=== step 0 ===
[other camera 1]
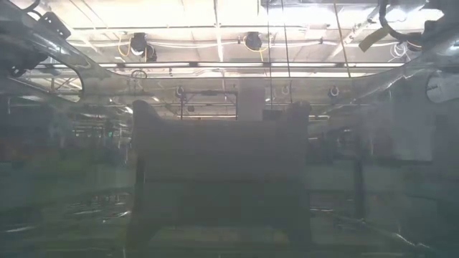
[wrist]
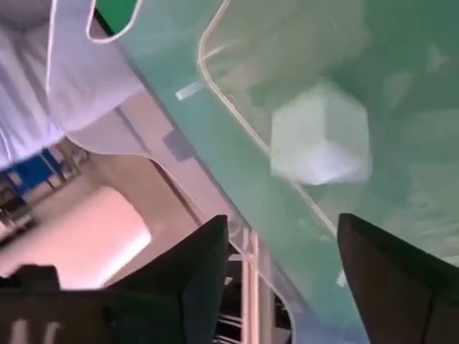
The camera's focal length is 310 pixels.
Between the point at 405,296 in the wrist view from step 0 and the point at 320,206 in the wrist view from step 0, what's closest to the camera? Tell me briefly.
The point at 405,296 in the wrist view from step 0 sits closer.
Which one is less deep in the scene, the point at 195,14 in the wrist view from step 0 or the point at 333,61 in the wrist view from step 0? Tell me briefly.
That would be the point at 333,61 in the wrist view from step 0.
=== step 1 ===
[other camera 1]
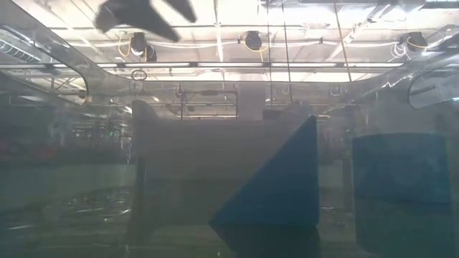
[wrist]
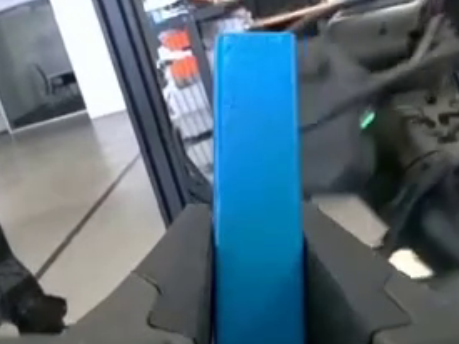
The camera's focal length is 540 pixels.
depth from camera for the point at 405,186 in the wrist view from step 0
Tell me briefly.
14.3 cm, roughly.
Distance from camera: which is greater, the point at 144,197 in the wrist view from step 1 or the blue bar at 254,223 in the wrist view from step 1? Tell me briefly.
The point at 144,197 in the wrist view from step 1 is farther.
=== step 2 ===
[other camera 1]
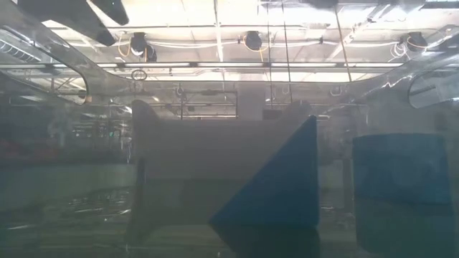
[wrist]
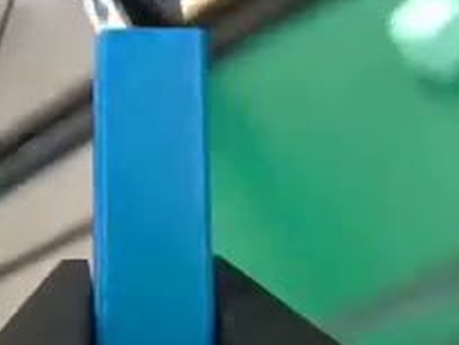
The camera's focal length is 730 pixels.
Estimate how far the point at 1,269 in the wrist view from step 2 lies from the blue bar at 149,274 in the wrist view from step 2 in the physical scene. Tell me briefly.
About 221.0 cm apart.
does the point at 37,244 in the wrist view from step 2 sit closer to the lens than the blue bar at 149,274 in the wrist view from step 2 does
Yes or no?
No
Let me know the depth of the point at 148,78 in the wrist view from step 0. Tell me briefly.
The camera is 22.2 cm from the point at 148,78 in the wrist view from step 0.
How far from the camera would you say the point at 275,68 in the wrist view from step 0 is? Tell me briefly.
About 15.0 cm from the camera.
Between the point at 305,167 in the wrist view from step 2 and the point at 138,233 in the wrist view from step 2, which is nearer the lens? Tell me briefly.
The nearer one is the point at 138,233 in the wrist view from step 2.
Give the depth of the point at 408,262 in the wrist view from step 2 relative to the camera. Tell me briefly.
Around 34.0 cm.
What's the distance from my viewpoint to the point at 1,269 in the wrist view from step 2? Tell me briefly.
Looks like 216.5 cm.
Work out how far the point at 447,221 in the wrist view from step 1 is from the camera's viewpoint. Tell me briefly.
Roughly 28.6 cm from the viewpoint.
